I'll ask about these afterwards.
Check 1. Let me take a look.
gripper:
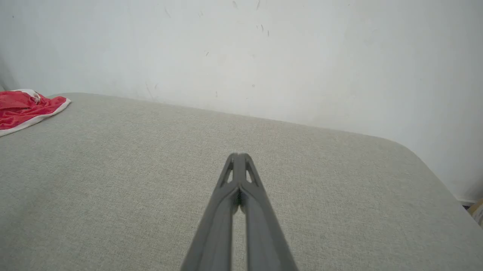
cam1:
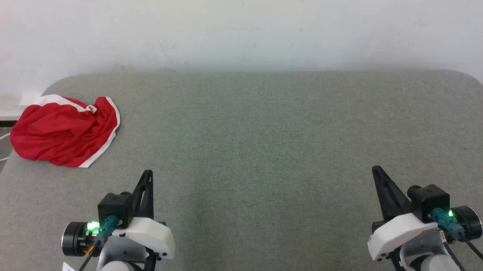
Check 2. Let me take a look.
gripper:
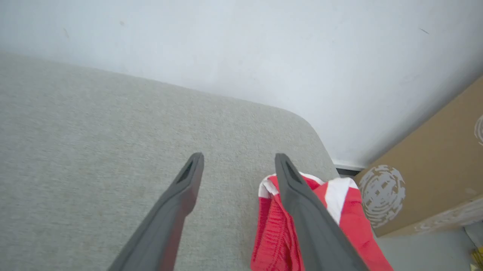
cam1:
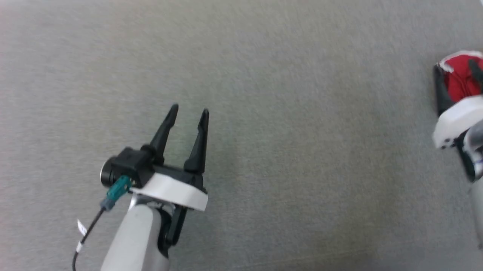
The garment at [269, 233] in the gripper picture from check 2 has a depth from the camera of 15.4cm.
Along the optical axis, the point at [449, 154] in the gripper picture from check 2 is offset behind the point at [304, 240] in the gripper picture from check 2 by 43.2cm.
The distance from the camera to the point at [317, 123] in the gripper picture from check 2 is 60.7cm.
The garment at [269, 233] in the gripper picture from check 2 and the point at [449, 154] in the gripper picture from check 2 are 66.9cm apart.
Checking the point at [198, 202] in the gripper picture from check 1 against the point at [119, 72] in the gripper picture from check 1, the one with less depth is the point at [198, 202] in the gripper picture from check 1.
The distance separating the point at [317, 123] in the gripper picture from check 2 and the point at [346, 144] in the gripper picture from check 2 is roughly 17.8cm.
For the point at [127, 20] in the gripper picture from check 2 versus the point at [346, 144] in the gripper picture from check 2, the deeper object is the point at [346, 144] in the gripper picture from check 2.
